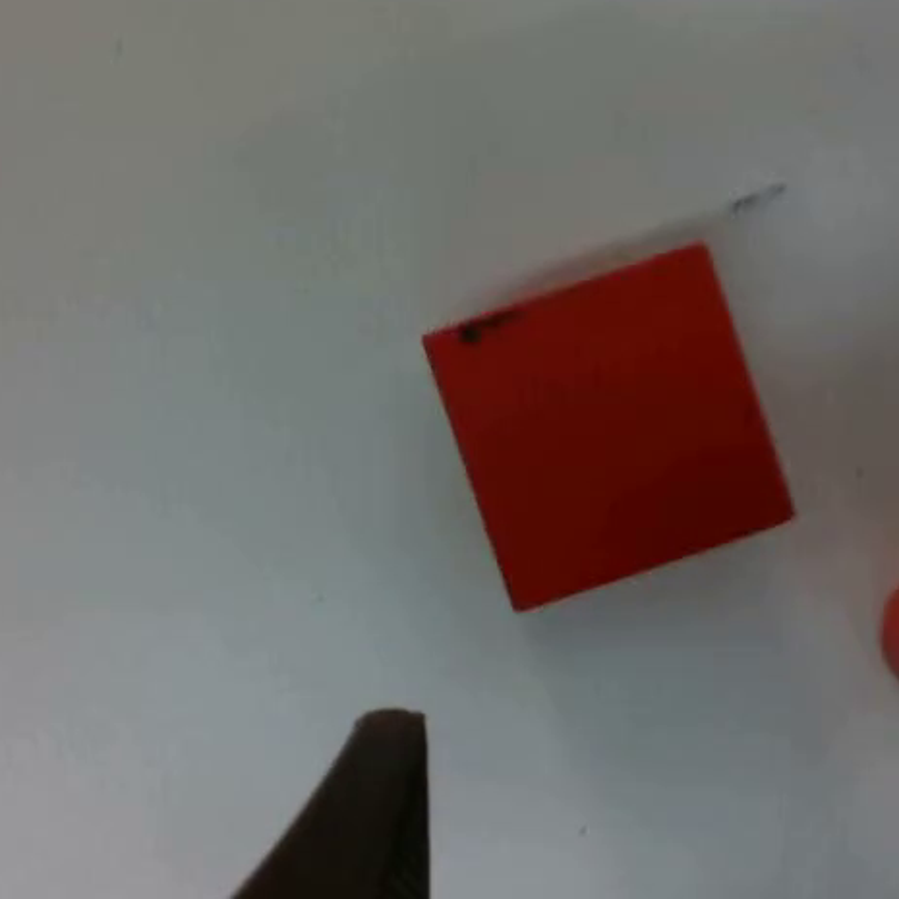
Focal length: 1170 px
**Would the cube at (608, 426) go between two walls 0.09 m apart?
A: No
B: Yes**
B: Yes

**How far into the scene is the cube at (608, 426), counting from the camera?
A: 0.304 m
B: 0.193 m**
B: 0.193 m

